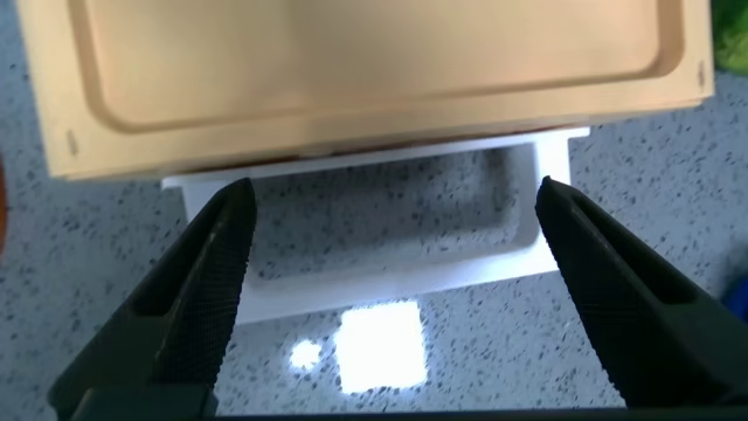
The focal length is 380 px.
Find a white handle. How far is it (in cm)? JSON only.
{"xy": [397, 281], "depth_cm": 14.4}
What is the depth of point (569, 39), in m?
0.112
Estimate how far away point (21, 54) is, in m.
0.160
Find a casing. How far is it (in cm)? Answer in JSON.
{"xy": [374, 59], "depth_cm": 10.5}
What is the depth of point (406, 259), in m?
0.188
